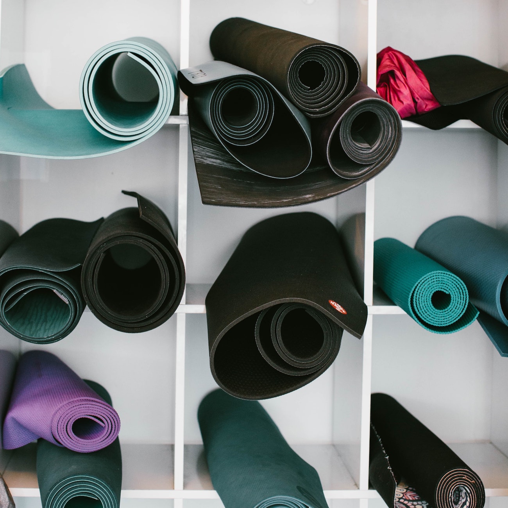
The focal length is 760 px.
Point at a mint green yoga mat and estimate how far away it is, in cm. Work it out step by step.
Position in the image: (423, 287)
Opposite edges: (374, 246), (468, 325)
Apparent span = √((468 − 374)² + (325 − 246)²) = 123 px
Actual span ≈ 21.9 cm
Depth = focal length × actual span ÷ apparent span = 760 × 21.9 ÷ 123 = 135.3 cm
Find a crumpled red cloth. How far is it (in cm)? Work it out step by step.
Position in the image: (403, 84)
Opposite edges: (379, 51), (424, 112)
Apparent span = √((424 − 379)² + (112 − 51)²) = 76 px
Actual span ≈ 14.0 cm
Depth = focal length × actual span ÷ apparent span = 760 × 14.0 ÷ 76 = 140.0 cm
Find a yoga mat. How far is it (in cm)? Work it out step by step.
Position in the image: (281, 308)
Opposite edges: (240, 397), (321, 218)
Apparent span = √((321 − 240)² + (397 − 218)²) = 196 px
Actual span ≈ 33.2 cm
Depth = focal length × actual span ÷ apparent span = 760 × 33.2 ÷ 196 = 128.7 cm
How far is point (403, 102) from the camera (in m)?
1.400
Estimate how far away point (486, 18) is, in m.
1.607
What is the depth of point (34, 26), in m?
1.549
